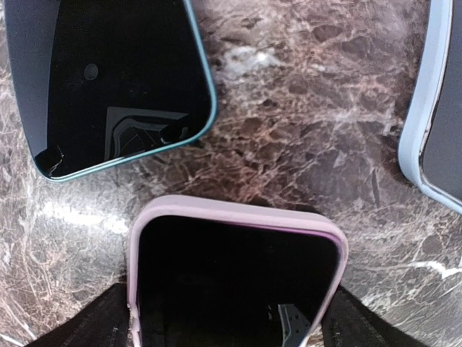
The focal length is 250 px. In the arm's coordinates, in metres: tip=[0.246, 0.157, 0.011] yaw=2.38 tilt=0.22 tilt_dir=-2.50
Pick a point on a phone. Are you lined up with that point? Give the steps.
Phone: pixel (225, 274)
Spot straight below the gripper: (225, 299)
Gap right in the image ≈ 0.000 m
Gap up in the image ≈ 0.020 m
Image right, in the arm's axes = (cos(yaw), sin(yaw)) = (cos(2.38), sin(2.38)) = (-0.724, 0.690)
Image up, in the arm's axes = (-sin(yaw), cos(yaw)) = (-0.690, -0.724)
Move = gap right × image right + gap up × image up = 0.000 × (-0.724, 0.690) + 0.020 × (-0.690, -0.724) = (-0.014, -0.014) m
New position = tip + move = (0.246, 0.157) + (-0.014, -0.014) = (0.232, 0.143) m
Length of the move = √((-0.014)² + (-0.014)²) = 0.01980 m
Lined up (within 0.02 m)? 0.01980 < 0.02, so yes
